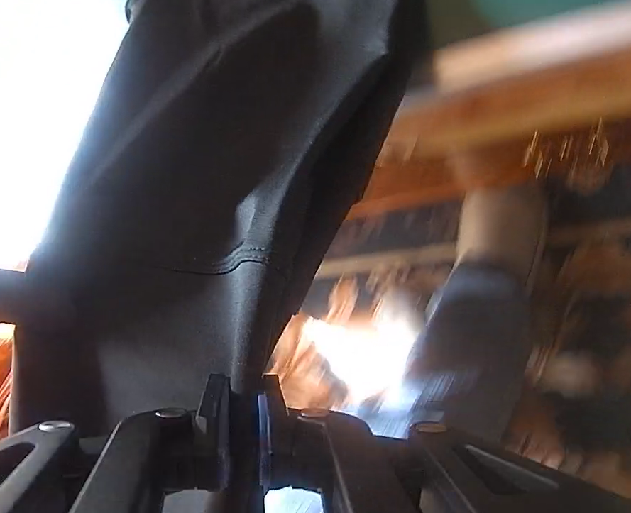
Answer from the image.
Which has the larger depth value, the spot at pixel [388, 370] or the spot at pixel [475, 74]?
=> The spot at pixel [388, 370].
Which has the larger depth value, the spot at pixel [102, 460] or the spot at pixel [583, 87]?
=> The spot at pixel [583, 87].
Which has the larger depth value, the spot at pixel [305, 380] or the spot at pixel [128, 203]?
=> The spot at pixel [305, 380].
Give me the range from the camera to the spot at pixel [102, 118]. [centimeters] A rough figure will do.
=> 23 cm.
